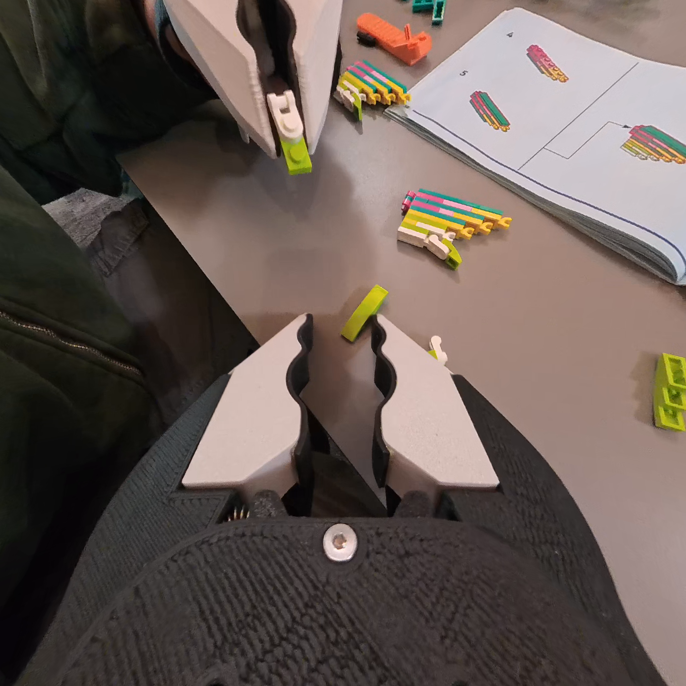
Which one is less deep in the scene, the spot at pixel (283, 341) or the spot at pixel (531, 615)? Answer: spot at pixel (531, 615)
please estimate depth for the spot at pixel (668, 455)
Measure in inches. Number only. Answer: 4.8
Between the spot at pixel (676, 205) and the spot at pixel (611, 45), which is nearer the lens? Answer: spot at pixel (676, 205)
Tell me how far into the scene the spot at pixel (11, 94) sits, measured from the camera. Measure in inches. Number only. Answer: 7.6
